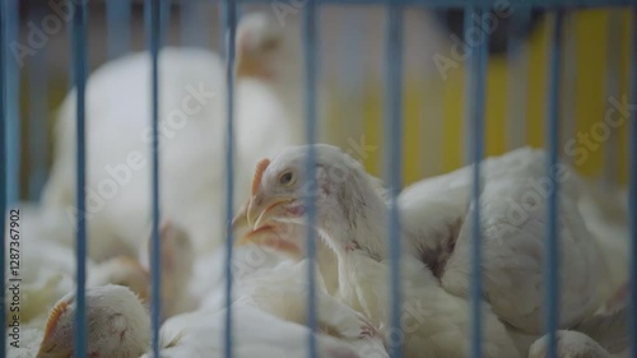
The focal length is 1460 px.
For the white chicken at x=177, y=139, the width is twenty-four centimetres.
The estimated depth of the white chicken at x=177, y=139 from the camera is one hundred twenty-six centimetres.
